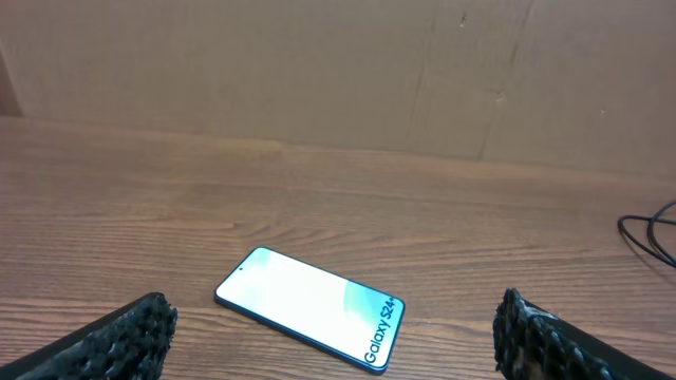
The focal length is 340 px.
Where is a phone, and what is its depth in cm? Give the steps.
Location: (324, 309)
Endpoints: (232, 270), (395, 340)
Size in the image = √((395 - 232)² + (340 - 270)²) = 177 px
Physical size ≈ 15.8 cm
Distance from the camera = focal length · physical size / size in the image = 340 · 15.8 / 177 = 30.4 cm
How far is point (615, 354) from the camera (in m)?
0.06
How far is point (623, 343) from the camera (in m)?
0.31
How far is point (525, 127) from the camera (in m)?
0.62
